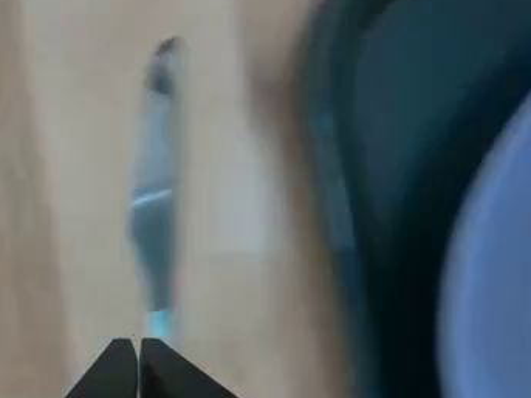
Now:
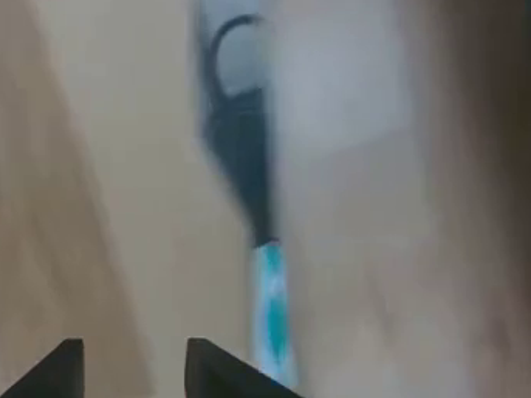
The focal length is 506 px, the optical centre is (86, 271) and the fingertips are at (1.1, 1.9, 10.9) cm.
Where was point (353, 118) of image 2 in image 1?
[229, 237]
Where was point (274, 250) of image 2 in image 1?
[166, 315]
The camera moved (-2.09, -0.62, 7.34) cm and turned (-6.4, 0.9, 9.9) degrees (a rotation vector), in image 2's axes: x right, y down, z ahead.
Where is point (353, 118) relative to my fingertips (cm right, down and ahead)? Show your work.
Same point in image 1: (229, 237)
Lens distortion: small
Without the rotation = (229, 237) rotated by (6.4, -0.9, -9.9) degrees = (210, 156)
Disparity in x = 210 − 353 = -143 px
Pixels from centre = 210 − 86 = 124 px
Depth = (focal length × move right − pixels from centre × move ahead) / disparity = (506 × (-2.09) − 124 × 7.34) / (-143) = (-1057.54 − 910.16) / (-143) = -1967.7 / (-143) = 13.8 cm
Right of the camera = (x − centre x) × depth / focal length = (353 − 86) × 13.8 / 506 = 7.3 cm
Down from the camera = (y − centre y) × depth / focal length = (118 − 271) × 13.8 / 506 = -4.2 cm
Offset = (right, down, depth) − fingertips = (7.3, -4.2, 13.8) − (1.1, 1.9, 10.9) = (6.2, -6.1, 2.9) cm
Between the fingers? no
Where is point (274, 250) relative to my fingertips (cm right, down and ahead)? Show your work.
Same point in image 1: (166, 315)
Lens distortion: small
Without the rotation = (166, 315) rotated by (6.4, -0.9, -9.9) degrees = (159, 245)
Disparity in x = 159 − 274 = -115 px
Pixels from centre = 159 − 86 = 73 px
Depth = (focal length × move right − pixels from centre × move ahead) / disparity = (506 × (-2.09) − 73 × 7.34) / (-115) = (-1057.54 − 535.82) / (-115) = -1593.36 / (-115) = 13.9 cm
Right of the camera = (x − centre x) × depth / focal length = (274 − 86) × 13.9 / 506 = 5.2 cm
Down from the camera = (y − centre y) × depth / focal length = (250 − 271) × 13.9 / 506 = -0.6 cm
Offset = (right, down, depth) − fingertips = (5.2, -0.6, 13.9) − (1.1, 1.9, 10.9) = (4.1, -2.5, 3.0) cm
Between the fingers? no
